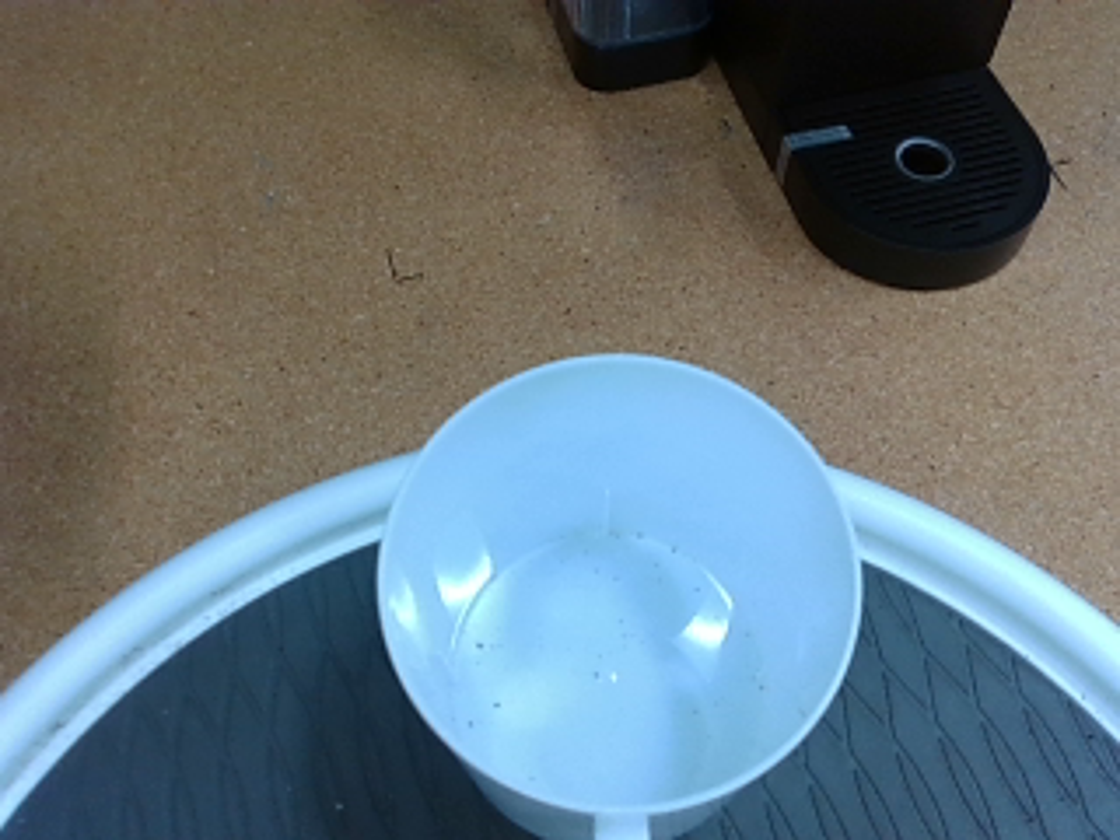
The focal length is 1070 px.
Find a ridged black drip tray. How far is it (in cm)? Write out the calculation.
Location: (915, 183)
Opposite edges: (798, 213), (1045, 160)
Apparent size = sqrt((1045 - 798)^2 + (213 - 160)^2) = 253 px
Actual size ≈ 11.8 cm
Distance = focal length * actual size / apparent size = 1070 * 11.8 / 253 = 49.9 cm
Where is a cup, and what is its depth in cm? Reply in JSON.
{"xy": [621, 586], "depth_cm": 23.0}
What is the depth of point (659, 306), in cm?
50.6
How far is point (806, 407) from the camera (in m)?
0.48
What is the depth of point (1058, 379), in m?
0.48
